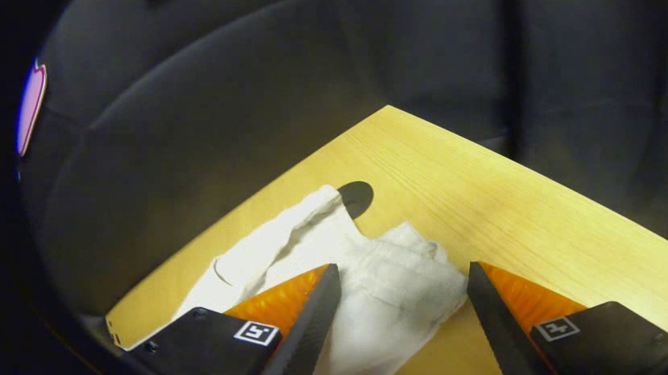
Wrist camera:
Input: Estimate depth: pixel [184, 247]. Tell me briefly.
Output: About 39.1 cm from the camera.
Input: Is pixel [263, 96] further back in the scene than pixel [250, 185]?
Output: no
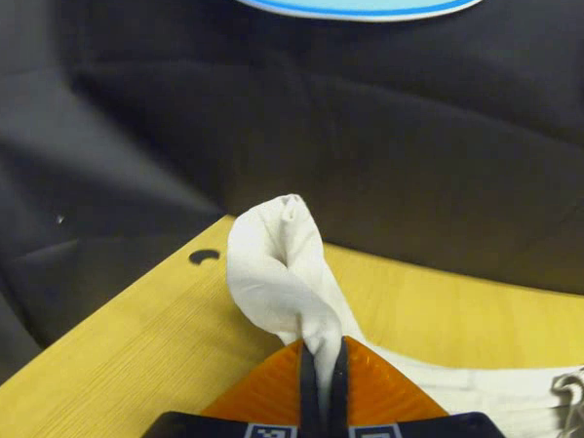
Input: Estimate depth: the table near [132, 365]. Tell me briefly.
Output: About 24.7 cm from the camera.
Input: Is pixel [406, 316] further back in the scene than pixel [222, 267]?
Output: no
